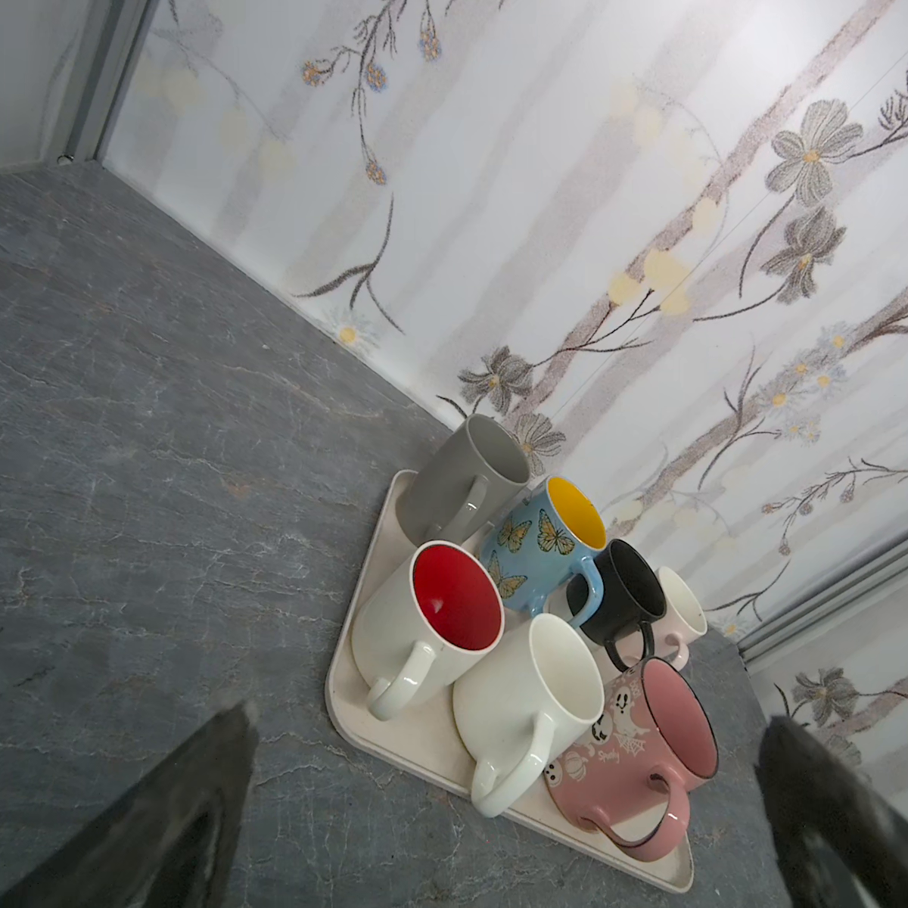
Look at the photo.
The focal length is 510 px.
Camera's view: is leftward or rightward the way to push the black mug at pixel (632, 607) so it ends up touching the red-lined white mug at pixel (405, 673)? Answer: leftward
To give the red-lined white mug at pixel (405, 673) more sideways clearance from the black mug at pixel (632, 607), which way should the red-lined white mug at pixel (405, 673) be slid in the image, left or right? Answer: left
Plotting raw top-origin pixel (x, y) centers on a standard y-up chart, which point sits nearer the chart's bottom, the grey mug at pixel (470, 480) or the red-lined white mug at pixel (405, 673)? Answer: the grey mug
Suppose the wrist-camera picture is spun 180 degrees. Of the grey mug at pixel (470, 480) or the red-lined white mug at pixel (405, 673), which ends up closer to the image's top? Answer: the red-lined white mug
